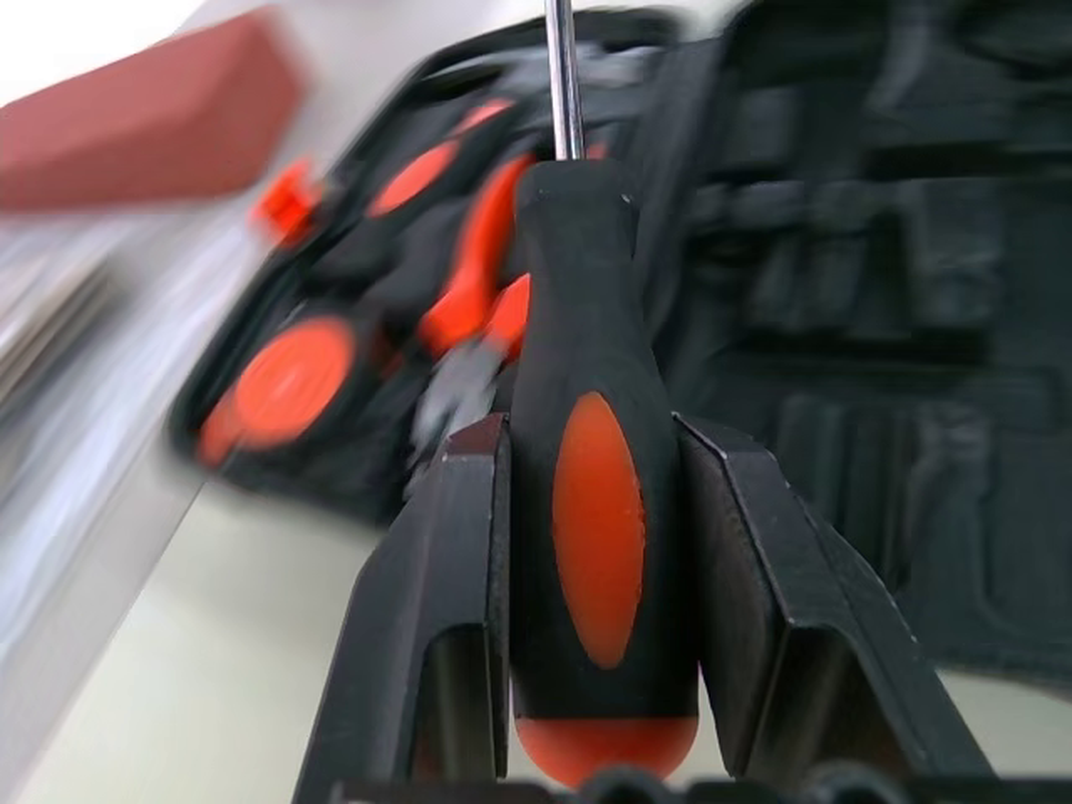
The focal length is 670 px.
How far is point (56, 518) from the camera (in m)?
0.26
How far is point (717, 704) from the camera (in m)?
0.07
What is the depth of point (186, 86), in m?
0.35
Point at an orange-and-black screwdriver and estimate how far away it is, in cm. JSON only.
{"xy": [600, 628], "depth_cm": 7.2}
